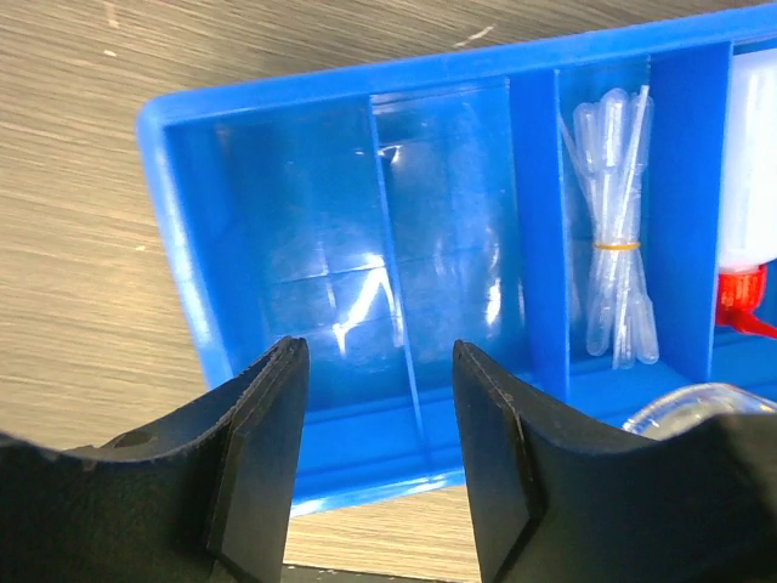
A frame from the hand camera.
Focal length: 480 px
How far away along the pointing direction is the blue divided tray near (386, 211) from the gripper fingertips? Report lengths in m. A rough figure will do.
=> 0.13 m
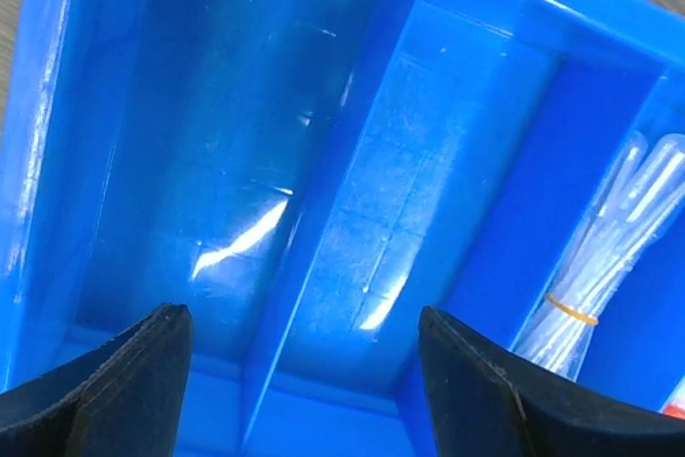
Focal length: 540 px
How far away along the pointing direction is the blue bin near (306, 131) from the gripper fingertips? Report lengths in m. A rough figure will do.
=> 0.10 m
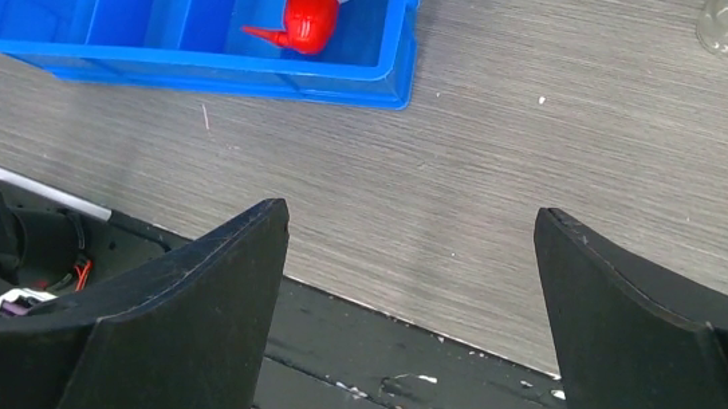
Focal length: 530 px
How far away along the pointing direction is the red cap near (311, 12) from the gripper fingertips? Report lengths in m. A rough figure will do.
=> 0.21 m
